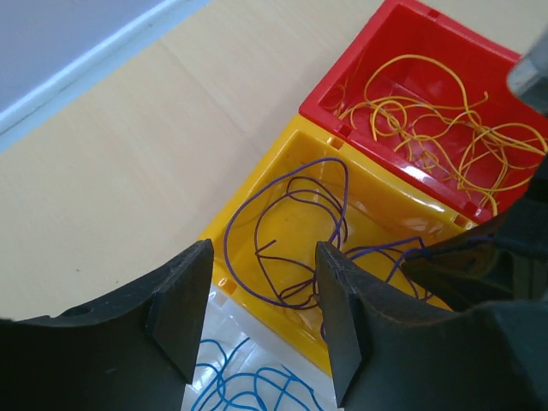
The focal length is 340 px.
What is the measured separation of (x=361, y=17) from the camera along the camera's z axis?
0.325m

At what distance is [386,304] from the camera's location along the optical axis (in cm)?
7.8

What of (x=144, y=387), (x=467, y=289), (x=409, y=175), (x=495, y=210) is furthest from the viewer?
(x=495, y=210)

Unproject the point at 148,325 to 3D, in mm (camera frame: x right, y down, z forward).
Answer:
(-31, 28, 79)

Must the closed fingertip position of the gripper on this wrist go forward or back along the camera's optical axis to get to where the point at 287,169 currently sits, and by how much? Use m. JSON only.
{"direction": "forward", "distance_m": 0.091}

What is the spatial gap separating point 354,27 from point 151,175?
0.239 m

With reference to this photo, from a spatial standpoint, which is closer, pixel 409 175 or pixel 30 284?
pixel 409 175

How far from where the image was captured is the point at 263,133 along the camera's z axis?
0.303 metres

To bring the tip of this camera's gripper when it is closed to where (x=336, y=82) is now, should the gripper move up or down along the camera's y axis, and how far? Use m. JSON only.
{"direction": "up", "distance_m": 0.103}

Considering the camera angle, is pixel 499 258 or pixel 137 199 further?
pixel 137 199

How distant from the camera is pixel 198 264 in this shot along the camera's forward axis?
0.128m

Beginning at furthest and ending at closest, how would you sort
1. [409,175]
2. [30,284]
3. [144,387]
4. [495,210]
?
[30,284] → [495,210] → [409,175] → [144,387]

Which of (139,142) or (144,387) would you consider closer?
(144,387)

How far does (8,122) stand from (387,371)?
0.399 meters

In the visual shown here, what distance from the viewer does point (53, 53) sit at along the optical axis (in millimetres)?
312

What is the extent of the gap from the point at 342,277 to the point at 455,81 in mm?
227

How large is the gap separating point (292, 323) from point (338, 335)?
3.69 inches

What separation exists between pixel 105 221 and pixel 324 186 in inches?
7.59

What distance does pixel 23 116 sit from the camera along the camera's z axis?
32.5 centimetres

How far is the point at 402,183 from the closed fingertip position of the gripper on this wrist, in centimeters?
10.7

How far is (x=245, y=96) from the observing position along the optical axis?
31.3 centimetres

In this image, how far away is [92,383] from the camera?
6.0cm

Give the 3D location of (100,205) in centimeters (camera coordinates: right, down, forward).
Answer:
(-15.6, -0.5, 29.6)

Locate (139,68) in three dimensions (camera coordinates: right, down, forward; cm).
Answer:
(-13.4, -13.8, 32.6)

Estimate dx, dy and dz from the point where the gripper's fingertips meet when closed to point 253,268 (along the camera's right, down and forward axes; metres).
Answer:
(-0.012, 0.031, 0.121)

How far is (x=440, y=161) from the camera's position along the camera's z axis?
0.903 ft

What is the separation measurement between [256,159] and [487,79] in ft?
0.612
